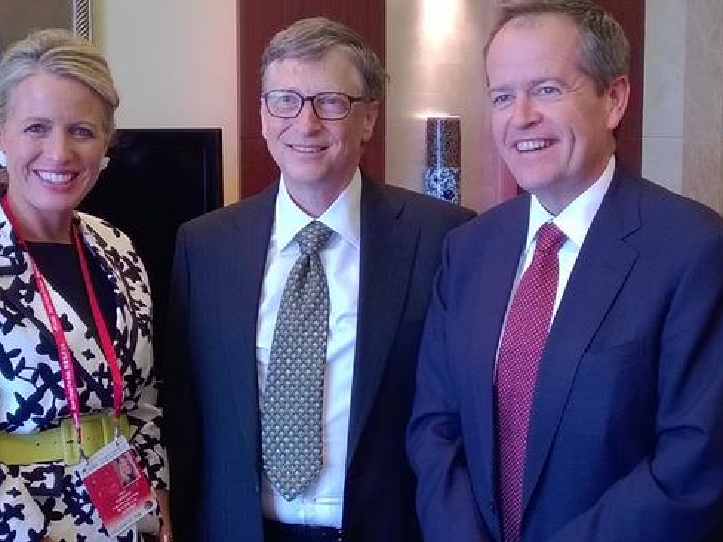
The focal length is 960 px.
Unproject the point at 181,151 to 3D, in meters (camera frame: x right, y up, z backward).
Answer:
(-0.53, 0.35, -2.80)

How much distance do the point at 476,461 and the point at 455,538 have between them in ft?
0.47

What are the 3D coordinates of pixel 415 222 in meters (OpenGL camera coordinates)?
(0.11, 0.10, -2.04)

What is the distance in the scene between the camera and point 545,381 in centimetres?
163

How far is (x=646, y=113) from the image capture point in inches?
144

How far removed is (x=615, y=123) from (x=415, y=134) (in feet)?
6.24

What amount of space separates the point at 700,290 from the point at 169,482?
115 cm

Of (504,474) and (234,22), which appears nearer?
(504,474)

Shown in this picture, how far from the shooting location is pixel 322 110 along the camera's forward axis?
6.34ft

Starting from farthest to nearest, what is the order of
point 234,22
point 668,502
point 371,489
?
point 234,22 > point 371,489 > point 668,502

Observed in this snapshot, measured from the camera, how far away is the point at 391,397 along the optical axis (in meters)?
1.92

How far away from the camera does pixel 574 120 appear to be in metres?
1.67

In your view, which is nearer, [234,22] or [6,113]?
[6,113]

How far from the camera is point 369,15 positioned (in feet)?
10.8

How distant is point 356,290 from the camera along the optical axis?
1950 millimetres

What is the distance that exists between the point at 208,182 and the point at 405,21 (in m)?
1.16

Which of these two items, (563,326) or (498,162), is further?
(498,162)

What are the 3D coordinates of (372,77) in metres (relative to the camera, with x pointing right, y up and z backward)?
(0.02, 0.40, -1.97)

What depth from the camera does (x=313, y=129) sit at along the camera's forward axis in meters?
1.91

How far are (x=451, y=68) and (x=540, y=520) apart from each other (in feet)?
7.61

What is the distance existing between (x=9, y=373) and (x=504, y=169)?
2.43 metres

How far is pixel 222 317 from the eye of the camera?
195 cm

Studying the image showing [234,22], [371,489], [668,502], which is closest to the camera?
[668,502]
